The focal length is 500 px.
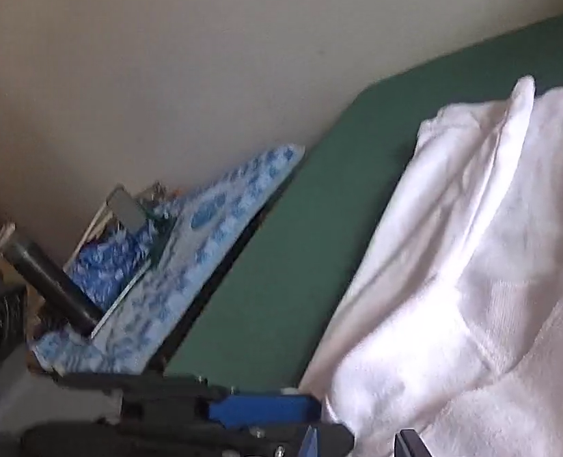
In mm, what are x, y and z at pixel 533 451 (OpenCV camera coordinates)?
(97, 85, 166)

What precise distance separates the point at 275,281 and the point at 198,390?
0.621ft

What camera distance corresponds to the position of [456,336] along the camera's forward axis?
0.244m

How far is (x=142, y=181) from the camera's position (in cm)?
118.2

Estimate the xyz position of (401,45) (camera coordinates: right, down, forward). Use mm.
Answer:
(151, -249, 639)

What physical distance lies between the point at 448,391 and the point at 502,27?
0.496 meters

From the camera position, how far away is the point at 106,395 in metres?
0.229

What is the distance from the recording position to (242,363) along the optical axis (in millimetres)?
376

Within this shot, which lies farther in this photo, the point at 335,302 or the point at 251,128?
the point at 251,128

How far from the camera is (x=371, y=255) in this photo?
344mm

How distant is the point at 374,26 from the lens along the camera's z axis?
25.22 inches

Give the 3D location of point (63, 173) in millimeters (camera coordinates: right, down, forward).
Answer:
(-622, -173, 1357)

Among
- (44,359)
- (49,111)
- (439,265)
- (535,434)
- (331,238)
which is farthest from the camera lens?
(49,111)

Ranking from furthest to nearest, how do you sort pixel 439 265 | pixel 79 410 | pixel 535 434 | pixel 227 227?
pixel 227 227 → pixel 439 265 → pixel 79 410 → pixel 535 434

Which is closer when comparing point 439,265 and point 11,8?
point 439,265

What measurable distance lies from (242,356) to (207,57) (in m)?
0.593

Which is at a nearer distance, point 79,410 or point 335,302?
point 79,410

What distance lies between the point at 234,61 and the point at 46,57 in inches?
20.14

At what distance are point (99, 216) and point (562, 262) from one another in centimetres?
109.5

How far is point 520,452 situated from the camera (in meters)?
0.170

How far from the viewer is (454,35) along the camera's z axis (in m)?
0.589

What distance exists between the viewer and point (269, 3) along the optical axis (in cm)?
69.3

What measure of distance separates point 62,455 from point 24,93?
48.43 inches
